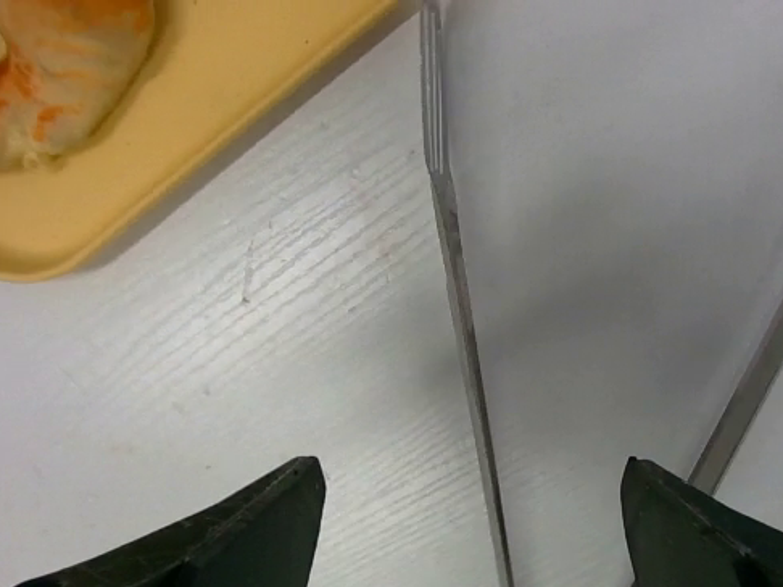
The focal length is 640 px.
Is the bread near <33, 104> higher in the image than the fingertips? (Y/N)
Y.
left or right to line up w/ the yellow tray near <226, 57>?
That's left.
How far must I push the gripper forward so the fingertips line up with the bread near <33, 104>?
100 mm ahead.
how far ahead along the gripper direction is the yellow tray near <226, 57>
Around 122 mm forward.
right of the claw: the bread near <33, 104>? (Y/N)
N.
